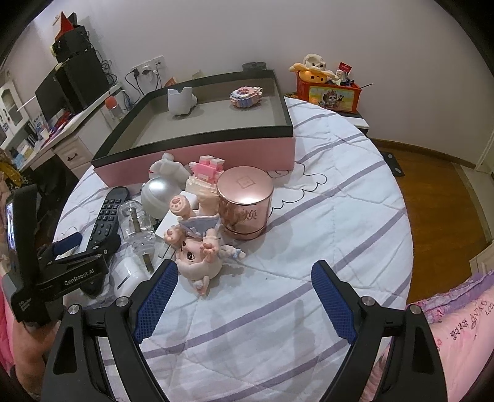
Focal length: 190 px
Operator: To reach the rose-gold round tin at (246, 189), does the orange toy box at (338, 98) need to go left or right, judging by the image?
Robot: left
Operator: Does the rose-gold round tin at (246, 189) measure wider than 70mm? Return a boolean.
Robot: false
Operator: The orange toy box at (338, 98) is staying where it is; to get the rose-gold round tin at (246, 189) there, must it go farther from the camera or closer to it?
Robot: farther
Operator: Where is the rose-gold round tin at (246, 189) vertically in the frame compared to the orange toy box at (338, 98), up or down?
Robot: down
